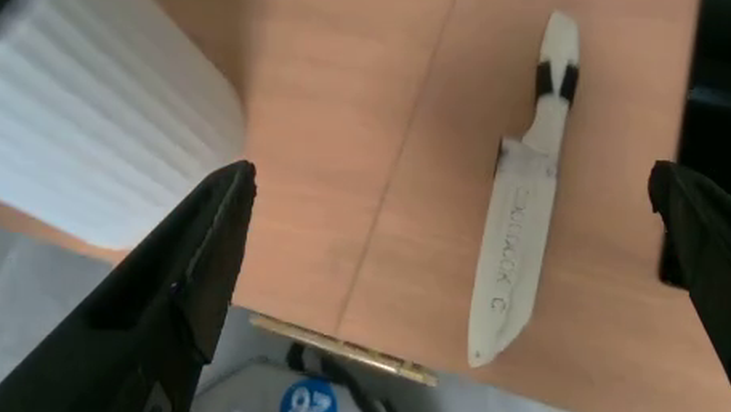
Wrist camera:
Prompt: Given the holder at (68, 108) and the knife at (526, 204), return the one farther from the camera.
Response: knife

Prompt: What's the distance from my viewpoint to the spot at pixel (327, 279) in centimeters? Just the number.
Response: 38.5

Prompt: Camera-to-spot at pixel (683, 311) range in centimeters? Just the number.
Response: 33.5

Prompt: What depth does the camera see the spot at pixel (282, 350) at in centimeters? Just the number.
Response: 119.3

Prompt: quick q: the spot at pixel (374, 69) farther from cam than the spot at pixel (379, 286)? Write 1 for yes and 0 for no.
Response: 1

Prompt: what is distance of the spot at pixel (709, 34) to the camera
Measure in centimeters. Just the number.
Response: 38.9

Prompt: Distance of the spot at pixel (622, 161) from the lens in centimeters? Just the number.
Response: 37.2

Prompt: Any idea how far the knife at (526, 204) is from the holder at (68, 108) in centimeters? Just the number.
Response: 28.2

